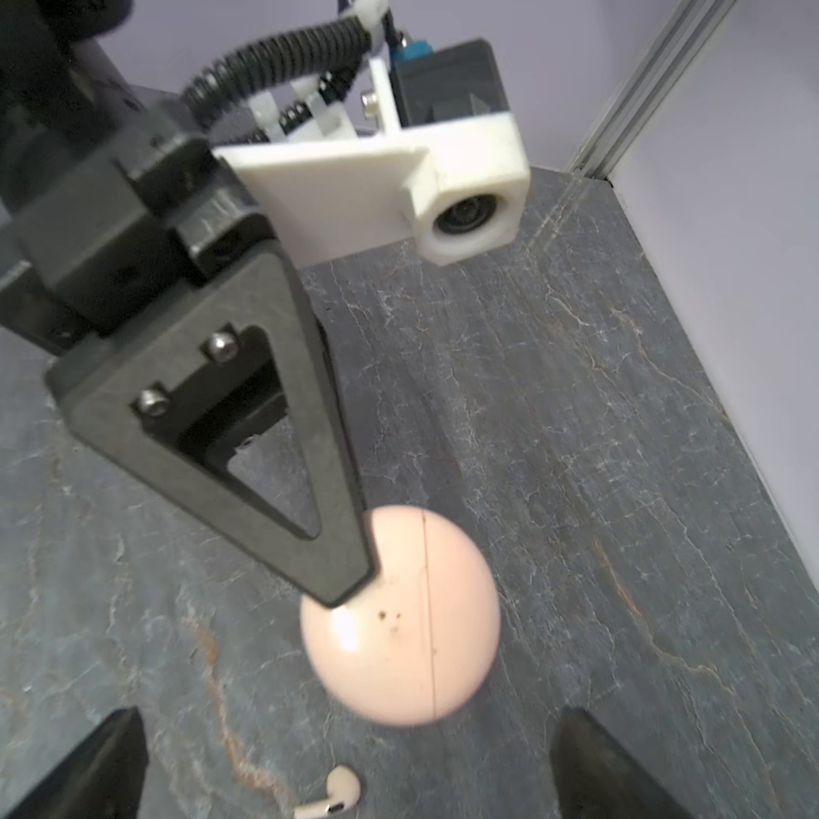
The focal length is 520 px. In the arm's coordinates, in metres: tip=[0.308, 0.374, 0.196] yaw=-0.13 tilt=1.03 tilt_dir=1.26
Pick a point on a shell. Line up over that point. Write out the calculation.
Shell: pixel (427, 607)
Going straight down, the gripper lands at: (238, 765)
Gap right in the picture ~ 0.025 m
Gap up in the picture ~ 0.028 m
Picture right, in the arm's axes = (cos(yaw), sin(yaw)) = (cos(-0.13), sin(-0.13)) = (0.992, -0.130)
Picture up, in the arm's axes = (-sin(yaw), cos(yaw)) = (0.130, 0.992)
Move = gap right * picture right + gap up * picture up = 0.025 * (0.992, -0.130) + 0.028 * (0.130, 0.992) = (0.028, 0.025) m
Target = tip + move = (0.308, 0.374) + (0.028, 0.025) = (0.336, 0.399) m
Length of the move = sqrt(0.028**2 + 0.025**2) = 0.038 m
Lined up to begin with (within 0.02 m)? 0.038 >= 0.02, so no
